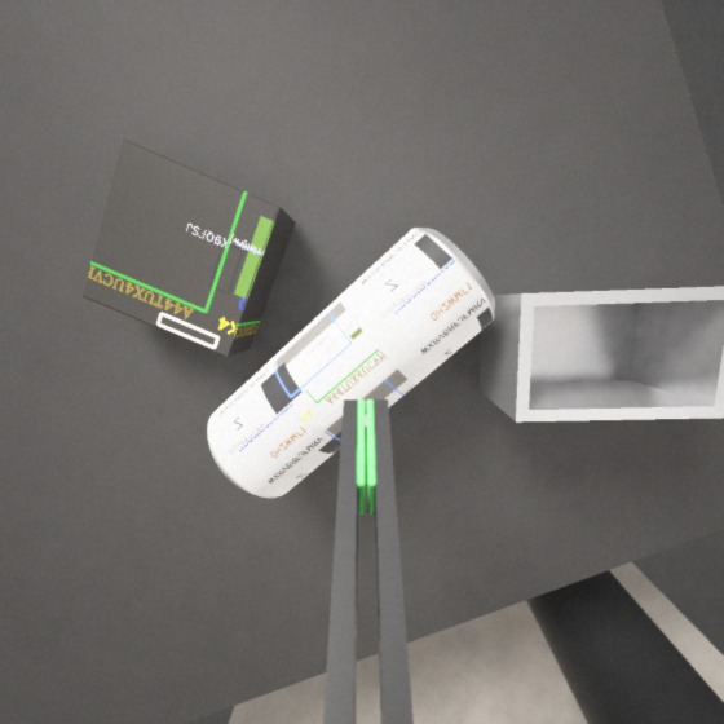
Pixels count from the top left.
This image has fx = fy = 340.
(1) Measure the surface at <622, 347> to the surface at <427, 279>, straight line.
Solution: approximately 12.1 centimetres
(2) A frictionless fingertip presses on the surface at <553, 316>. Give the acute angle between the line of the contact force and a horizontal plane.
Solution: approximately 90 degrees
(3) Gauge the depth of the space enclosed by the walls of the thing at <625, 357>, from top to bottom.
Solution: approximately 4.4 centimetres
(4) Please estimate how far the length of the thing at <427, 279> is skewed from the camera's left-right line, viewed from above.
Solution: approximately 42 degrees
